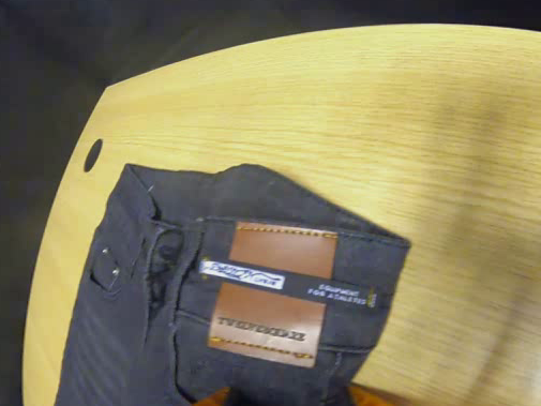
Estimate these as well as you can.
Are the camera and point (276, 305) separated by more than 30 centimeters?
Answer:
No.
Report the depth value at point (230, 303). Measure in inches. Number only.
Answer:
6.7
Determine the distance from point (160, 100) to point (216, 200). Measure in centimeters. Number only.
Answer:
22.1
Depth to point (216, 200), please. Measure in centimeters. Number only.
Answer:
22.3
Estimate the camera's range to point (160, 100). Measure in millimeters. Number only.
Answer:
370
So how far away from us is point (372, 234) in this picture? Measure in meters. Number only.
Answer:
0.156
